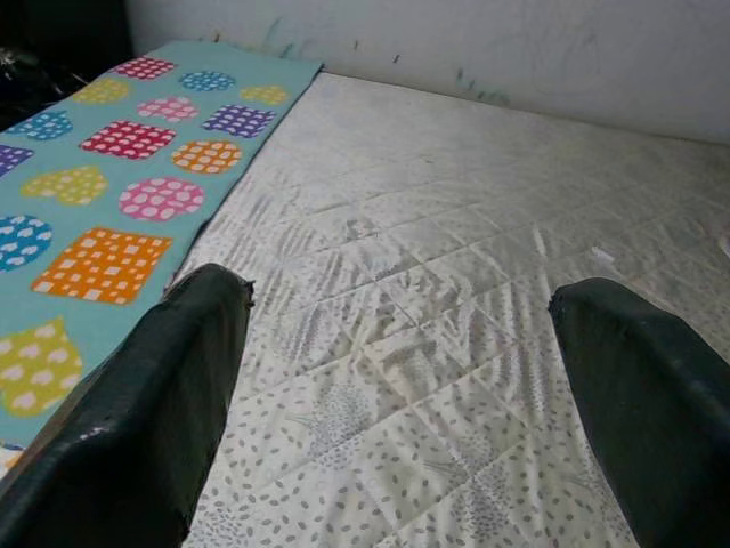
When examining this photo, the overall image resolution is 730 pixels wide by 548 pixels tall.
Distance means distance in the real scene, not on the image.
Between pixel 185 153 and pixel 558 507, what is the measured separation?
790mm

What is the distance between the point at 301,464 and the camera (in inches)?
17.56

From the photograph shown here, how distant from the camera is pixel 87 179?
75.3cm

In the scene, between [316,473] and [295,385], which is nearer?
[316,473]

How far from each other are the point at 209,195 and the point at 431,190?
40.0cm

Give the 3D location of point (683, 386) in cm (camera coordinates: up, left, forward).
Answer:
(-1.6, -4.4, 6.4)

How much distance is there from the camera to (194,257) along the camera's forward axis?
64.6 centimetres

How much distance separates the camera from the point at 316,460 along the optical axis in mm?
451

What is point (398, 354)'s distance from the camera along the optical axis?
0.564m

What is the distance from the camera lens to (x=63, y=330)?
0.525 m

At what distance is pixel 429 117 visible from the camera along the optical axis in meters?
1.159

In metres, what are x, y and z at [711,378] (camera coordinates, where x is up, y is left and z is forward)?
(-0.015, -0.047, 0.064)

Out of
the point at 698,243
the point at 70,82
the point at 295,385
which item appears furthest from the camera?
the point at 70,82

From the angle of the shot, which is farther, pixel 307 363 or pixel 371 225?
pixel 371 225

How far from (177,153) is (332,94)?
1.579ft

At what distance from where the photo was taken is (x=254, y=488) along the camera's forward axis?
1.391 ft

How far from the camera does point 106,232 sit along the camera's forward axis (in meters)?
0.661

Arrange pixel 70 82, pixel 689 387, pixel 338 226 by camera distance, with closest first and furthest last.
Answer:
1. pixel 689 387
2. pixel 338 226
3. pixel 70 82

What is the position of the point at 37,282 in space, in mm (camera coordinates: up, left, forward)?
(-17, 405, 574)

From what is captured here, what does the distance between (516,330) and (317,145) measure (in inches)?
22.00

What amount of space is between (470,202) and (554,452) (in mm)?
491

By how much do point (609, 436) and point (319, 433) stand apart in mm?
423

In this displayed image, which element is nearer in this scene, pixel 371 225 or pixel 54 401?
pixel 54 401
